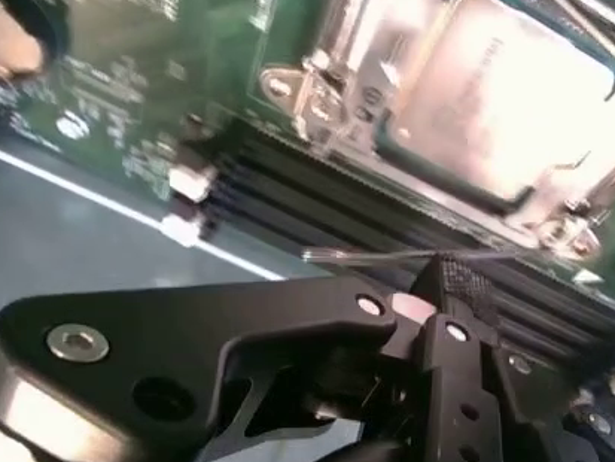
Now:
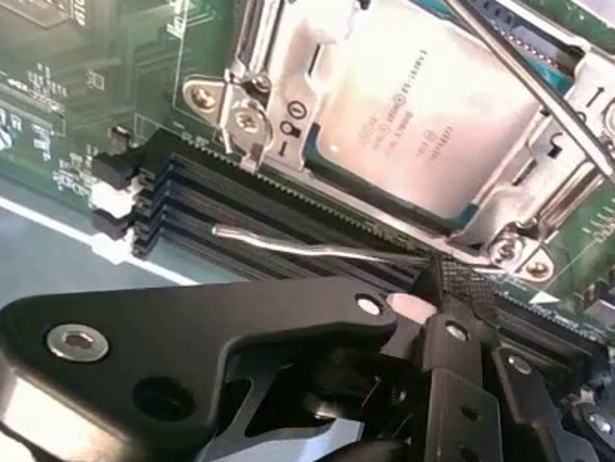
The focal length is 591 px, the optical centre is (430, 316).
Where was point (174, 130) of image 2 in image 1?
[246, 118]
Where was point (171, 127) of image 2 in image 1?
[244, 115]
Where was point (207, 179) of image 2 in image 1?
[276, 164]
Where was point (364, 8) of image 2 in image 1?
[444, 0]
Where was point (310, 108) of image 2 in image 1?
[385, 94]
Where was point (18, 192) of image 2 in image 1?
[88, 179]
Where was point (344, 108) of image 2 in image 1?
[418, 94]
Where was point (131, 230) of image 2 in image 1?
[201, 213]
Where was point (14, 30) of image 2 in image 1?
[104, 24]
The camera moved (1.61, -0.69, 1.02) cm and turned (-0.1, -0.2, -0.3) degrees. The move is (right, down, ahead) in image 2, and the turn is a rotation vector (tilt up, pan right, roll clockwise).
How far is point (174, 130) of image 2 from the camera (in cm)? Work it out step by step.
In image 1: (246, 118)
Lens distortion: small
Without the rotation = (246, 118) rotated by (0.1, 0.2, 0.3) degrees = (249, 116)
Shift in x = 249 - 174 = 75 px
Pixels from centre = 249 - 430 = -181 px
Depth = (focal length * move right - pixels from centre * move ahead) / shift = (591 * 1.61 - (-181) * 1.02) / 75 = (951.51 - (-184.62)) / 75 = 1136.13 / 75 = 15.1 cm
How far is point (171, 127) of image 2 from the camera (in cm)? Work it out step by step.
In image 1: (244, 115)
Lens distortion: small
Without the rotation = (244, 115) rotated by (0.1, 0.2, 0.3) degrees = (247, 113)
Shift in x = 247 - 171 = 76 px
Pixels from centre = 247 - 430 = -183 px
Depth = (focal length * move right - pixels from centre * move ahead) / shift = (591 * 1.61 - (-183) * 1.02) / 76 = (951.51 - (-186.66)) / 76 = 1138.17 / 76 = 15.0 cm
